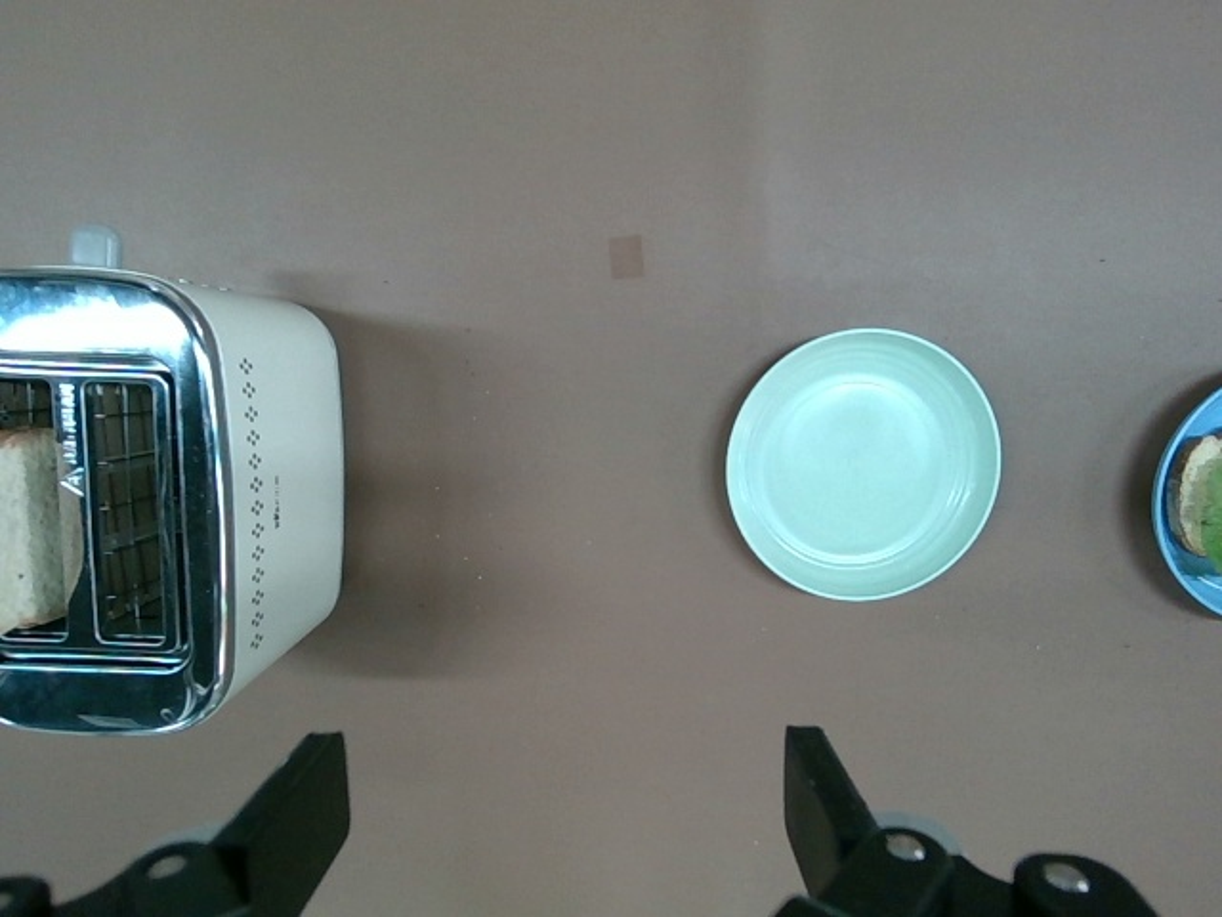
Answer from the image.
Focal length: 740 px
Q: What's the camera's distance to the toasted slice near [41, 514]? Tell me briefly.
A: Roughly 380 mm from the viewpoint.
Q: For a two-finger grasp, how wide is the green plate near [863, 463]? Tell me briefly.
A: Close to 199 mm.
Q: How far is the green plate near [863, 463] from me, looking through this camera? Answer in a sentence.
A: The green plate near [863, 463] sits about 550 mm away.
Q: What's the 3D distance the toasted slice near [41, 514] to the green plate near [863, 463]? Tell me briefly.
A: roughly 512 mm
